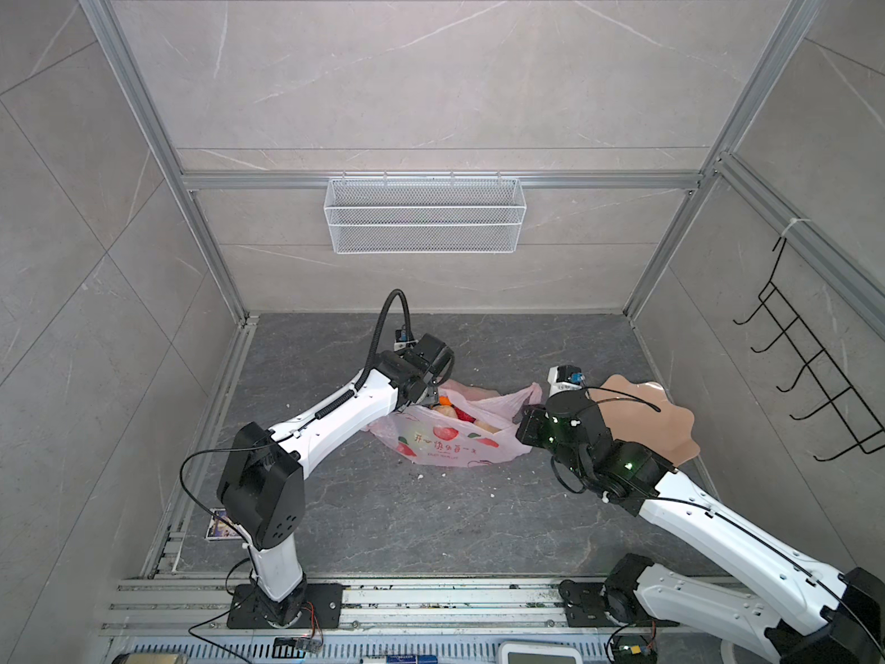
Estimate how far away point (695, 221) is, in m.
1.008
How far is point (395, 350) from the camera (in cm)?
114.0
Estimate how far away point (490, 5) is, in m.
0.707
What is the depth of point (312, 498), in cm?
88.0
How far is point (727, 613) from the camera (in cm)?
51.5
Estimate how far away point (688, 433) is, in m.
0.922
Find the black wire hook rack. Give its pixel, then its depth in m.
(870, 436), 0.593 m
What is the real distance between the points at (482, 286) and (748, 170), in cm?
62.6
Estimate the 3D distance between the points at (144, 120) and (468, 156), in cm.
66.6
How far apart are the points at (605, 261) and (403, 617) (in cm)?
98.5
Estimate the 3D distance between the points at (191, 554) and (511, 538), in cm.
63.8
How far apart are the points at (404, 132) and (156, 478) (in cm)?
91.3
